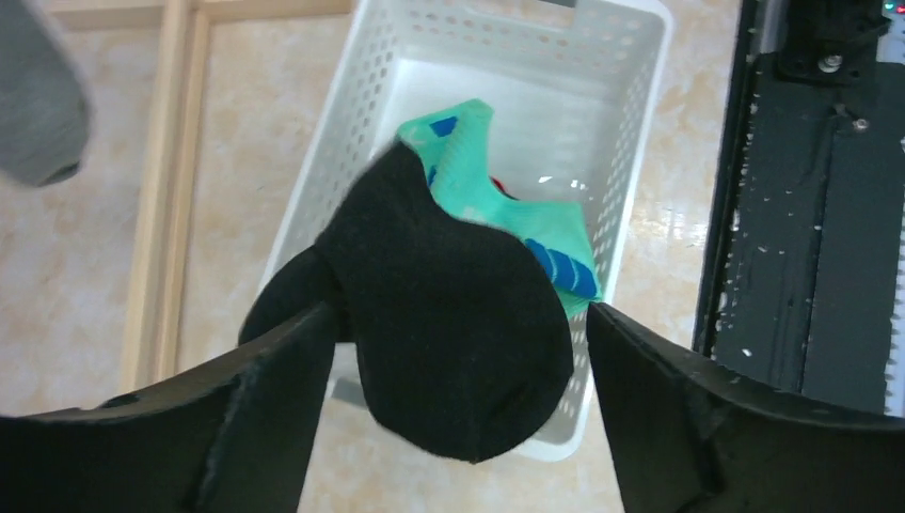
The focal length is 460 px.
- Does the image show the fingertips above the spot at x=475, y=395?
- Yes.
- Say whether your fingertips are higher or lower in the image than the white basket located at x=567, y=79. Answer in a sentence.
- In the image, the fingertips appear lower than the white basket located at x=567, y=79.
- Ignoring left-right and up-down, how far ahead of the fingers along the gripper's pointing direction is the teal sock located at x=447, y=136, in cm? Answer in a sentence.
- Projected onto the approach axis, the distance from the fingertips to the teal sock located at x=447, y=136 comes to 20.3cm.
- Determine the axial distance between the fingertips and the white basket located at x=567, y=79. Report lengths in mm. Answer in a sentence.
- Looking down the gripper's axis, the fingertips are behind the white basket located at x=567, y=79 by 269mm.
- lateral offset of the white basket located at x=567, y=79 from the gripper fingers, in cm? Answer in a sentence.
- The horizontal offset in the image from the tool tip to the white basket located at x=567, y=79 is 8.7cm right.
